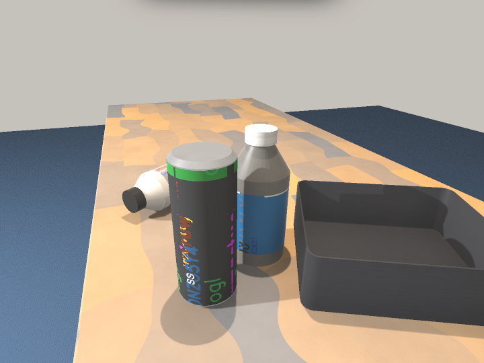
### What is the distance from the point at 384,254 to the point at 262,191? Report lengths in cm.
16.1 cm

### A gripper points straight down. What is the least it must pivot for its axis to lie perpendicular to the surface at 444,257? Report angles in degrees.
0 deg

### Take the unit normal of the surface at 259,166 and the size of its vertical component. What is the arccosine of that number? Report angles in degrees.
58 deg

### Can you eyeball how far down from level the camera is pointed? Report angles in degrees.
25 deg

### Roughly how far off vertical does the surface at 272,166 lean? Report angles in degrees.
32 deg

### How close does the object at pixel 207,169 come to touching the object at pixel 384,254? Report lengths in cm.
5.8 cm

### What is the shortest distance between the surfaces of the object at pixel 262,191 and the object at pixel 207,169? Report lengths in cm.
1.9 cm

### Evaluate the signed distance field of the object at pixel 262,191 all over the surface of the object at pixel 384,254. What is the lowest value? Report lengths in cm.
1.3 cm

